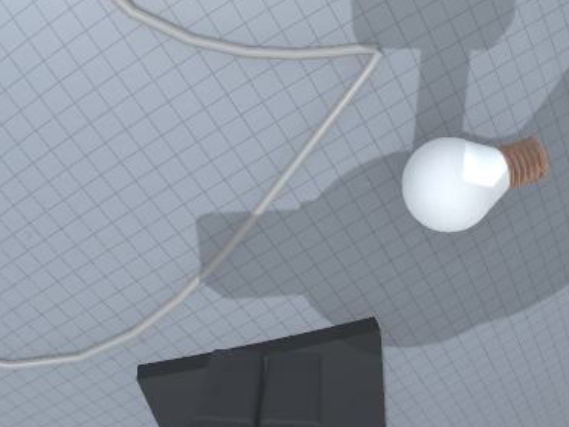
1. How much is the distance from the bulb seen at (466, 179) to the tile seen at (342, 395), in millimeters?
130
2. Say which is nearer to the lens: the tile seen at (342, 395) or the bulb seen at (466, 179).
bulb
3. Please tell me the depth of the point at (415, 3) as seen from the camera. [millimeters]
187
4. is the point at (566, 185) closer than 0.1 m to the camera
No
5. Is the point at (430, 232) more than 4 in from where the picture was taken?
Yes
